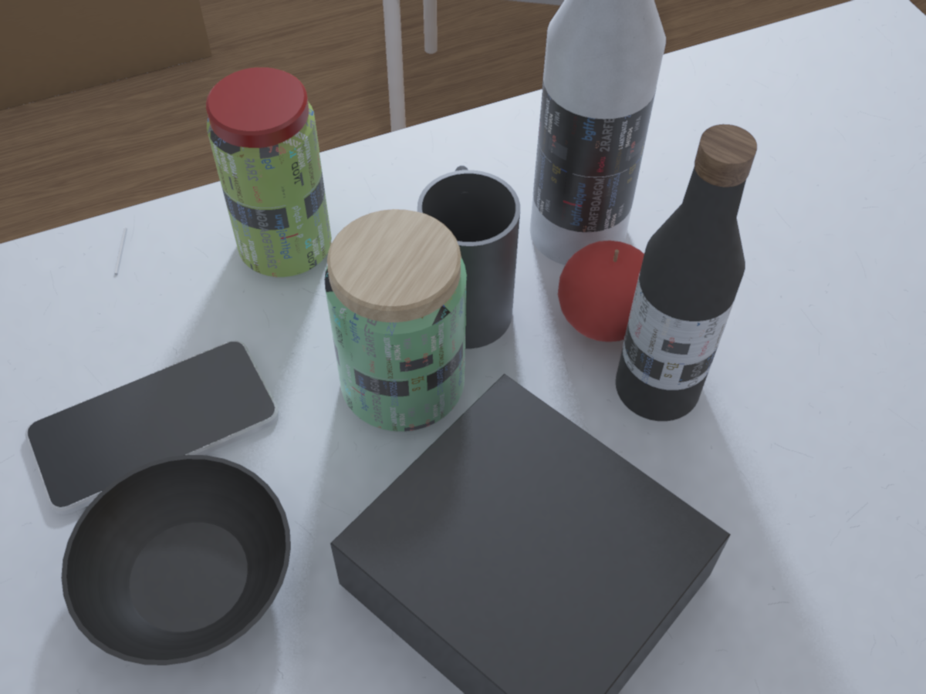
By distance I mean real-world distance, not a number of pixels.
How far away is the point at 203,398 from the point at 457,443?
0.638 ft

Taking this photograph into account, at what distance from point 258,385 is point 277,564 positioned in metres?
0.145

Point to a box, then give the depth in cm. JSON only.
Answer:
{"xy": [527, 554], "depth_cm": 59.0}

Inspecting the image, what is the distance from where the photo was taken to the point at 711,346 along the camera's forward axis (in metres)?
0.652

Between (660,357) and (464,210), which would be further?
(464,210)

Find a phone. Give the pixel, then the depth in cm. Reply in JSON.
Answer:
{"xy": [150, 423], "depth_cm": 70.0}

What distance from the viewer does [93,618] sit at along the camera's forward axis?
23.71 inches

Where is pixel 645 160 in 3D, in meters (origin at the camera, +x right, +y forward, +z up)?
(0.152, 0.862, 0.156)

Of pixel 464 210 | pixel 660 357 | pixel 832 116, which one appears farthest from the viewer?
pixel 832 116

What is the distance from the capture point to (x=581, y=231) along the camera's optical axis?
76.1 cm

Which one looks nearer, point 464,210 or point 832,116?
point 464,210

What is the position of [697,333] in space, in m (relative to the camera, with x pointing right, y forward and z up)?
(0.143, 0.630, 0.008)

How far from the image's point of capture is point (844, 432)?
0.709 m

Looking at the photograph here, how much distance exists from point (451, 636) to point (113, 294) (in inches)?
15.23

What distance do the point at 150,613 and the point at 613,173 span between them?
41.7 cm

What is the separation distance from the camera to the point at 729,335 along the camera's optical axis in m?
0.757

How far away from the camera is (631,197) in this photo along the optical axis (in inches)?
29.81

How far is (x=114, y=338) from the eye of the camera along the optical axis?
75.1 cm

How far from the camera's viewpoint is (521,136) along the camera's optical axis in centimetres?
87.8
